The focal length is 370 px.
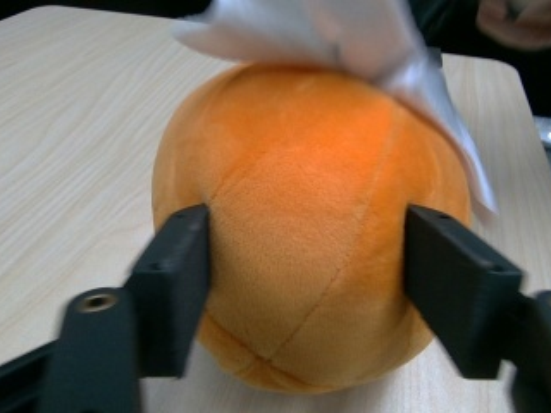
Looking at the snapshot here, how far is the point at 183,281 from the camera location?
7.1cm

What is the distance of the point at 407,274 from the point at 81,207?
199 mm

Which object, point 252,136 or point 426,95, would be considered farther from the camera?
point 426,95

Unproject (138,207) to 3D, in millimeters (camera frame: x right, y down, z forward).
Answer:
(-83, 0, 225)

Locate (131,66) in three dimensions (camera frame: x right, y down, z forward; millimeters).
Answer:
(-143, -139, 367)

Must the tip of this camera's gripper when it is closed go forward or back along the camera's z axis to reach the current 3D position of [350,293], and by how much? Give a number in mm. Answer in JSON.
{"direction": "back", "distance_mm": 21}

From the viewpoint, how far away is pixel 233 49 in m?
0.101

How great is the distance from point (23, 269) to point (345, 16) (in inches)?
7.62

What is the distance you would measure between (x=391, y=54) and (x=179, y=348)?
0.104 metres

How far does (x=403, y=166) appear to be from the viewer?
9.4cm

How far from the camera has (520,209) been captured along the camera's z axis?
23.1 cm

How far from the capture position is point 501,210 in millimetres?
230

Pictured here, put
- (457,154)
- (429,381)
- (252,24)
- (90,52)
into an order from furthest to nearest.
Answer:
1. (90,52)
2. (429,381)
3. (457,154)
4. (252,24)

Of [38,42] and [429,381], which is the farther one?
[38,42]

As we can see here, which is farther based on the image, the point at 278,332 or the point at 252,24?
the point at 252,24

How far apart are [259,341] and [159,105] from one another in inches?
10.57

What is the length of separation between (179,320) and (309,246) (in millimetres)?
32

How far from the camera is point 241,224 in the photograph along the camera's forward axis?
0.088m

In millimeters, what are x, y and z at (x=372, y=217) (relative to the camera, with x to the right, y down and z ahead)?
(23, 3, 88)

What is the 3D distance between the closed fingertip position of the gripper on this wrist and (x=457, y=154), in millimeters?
64

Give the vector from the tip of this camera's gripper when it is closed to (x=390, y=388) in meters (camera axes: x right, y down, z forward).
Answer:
(0.037, 0.068, 0.039)

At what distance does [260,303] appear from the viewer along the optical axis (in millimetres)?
87

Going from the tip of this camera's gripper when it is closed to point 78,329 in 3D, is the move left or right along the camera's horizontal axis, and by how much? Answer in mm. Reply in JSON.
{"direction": "left", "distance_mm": 40}

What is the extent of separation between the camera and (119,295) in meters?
0.064

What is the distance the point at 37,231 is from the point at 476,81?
15.07 inches

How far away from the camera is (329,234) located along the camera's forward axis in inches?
3.37

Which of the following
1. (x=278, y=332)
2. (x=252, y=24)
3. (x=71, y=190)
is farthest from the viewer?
(x=71, y=190)
